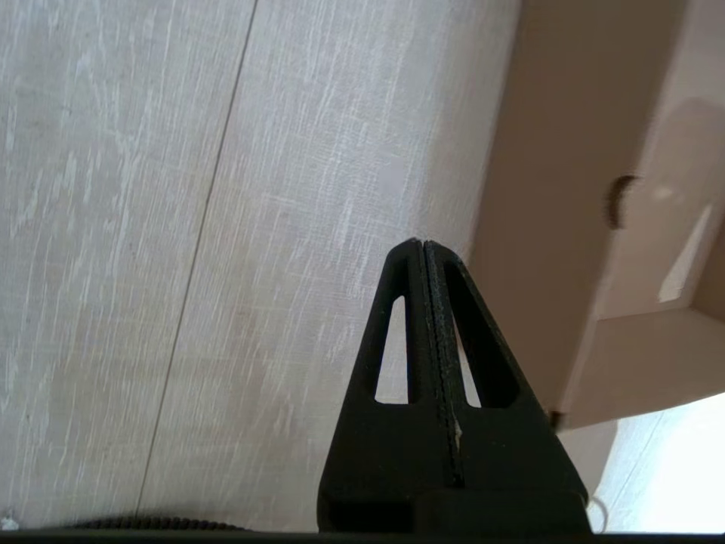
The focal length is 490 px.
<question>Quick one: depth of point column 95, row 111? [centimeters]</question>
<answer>24 centimeters.</answer>
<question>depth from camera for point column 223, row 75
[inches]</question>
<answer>10 inches.</answer>
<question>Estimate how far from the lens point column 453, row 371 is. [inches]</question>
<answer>3 inches.</answer>
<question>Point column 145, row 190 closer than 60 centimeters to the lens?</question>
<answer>Yes.</answer>
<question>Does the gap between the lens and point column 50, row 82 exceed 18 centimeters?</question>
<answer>Yes.</answer>
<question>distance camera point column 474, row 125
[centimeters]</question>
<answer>32 centimeters.</answer>
